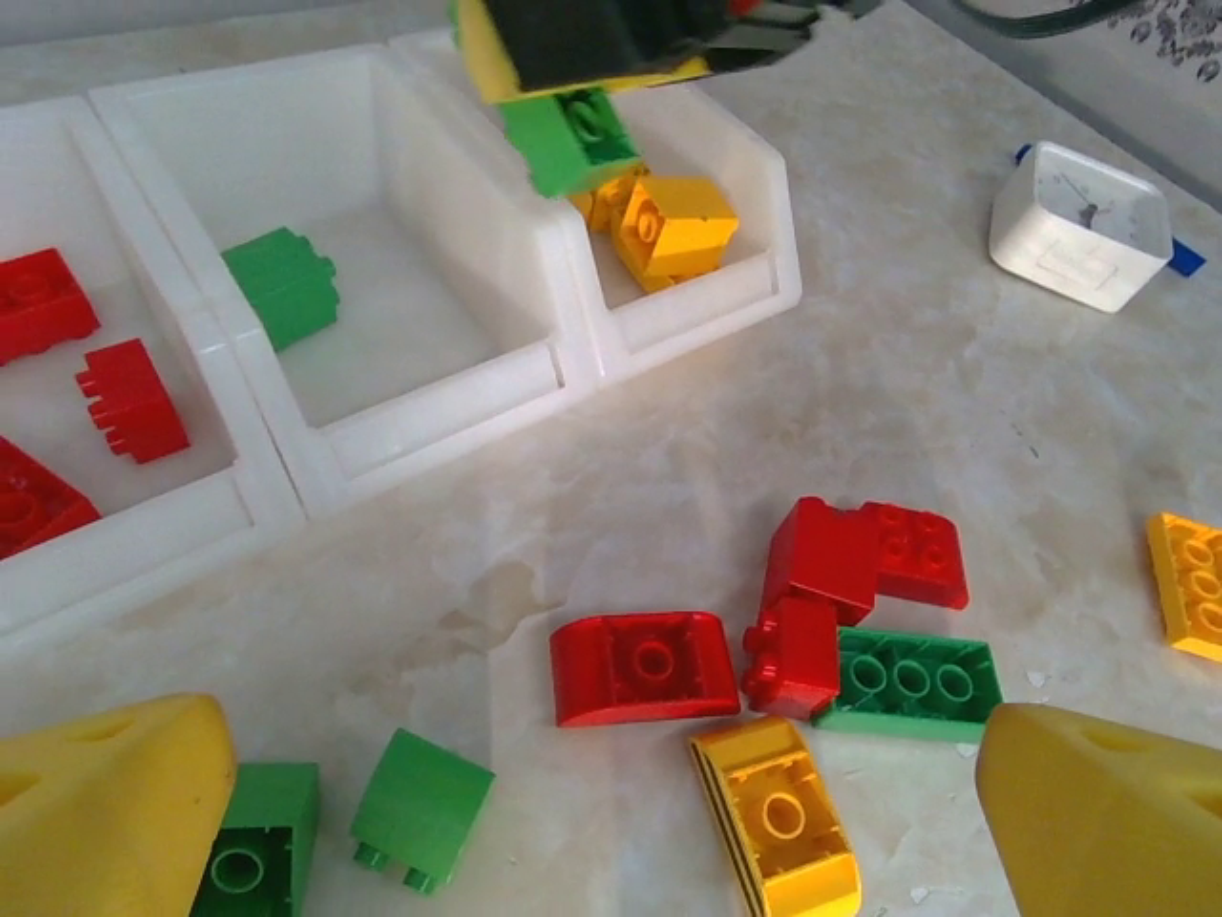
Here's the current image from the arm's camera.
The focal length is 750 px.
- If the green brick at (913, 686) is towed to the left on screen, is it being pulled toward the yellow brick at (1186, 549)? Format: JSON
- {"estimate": "no"}
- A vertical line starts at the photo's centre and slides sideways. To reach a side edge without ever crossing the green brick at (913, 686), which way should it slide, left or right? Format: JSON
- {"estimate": "left"}
